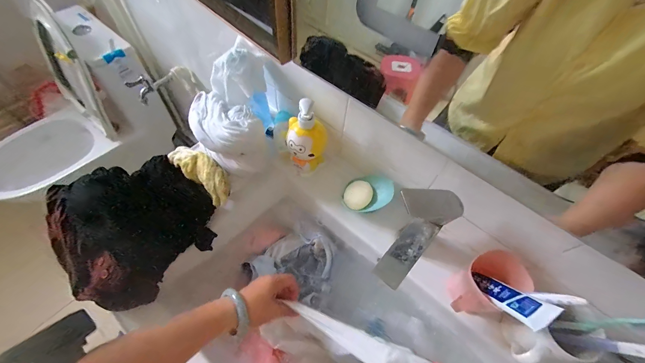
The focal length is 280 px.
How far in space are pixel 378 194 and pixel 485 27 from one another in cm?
37.6

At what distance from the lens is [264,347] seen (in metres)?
0.491

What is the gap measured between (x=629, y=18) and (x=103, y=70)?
1.297 metres

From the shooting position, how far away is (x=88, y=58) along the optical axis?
0.904 meters

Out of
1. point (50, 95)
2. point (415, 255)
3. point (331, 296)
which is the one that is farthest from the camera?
point (50, 95)

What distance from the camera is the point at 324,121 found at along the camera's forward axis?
587 mm

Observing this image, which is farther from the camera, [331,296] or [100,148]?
[100,148]

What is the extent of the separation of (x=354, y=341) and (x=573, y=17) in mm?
613

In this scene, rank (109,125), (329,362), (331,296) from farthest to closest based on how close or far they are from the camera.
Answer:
1. (109,125)
2. (331,296)
3. (329,362)

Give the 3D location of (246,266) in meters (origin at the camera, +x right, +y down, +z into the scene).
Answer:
(-0.149, 0.165, 0.552)

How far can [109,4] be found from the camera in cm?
99.0

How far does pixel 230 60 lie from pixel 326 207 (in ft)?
1.147

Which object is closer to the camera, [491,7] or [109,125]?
[491,7]

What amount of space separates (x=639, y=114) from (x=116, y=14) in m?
1.469

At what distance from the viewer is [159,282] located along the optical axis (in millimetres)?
487

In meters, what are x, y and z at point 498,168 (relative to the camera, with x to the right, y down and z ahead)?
(0.447, -0.032, 0.718)

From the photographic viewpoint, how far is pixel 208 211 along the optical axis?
21.53 inches

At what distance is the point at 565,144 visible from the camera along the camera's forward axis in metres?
0.581

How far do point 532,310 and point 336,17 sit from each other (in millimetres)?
2119

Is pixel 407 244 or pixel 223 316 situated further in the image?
pixel 407 244

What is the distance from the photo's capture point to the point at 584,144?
0.561 meters

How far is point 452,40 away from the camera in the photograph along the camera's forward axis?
586 mm

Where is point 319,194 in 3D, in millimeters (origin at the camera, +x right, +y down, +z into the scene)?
(-6, 28, 624)
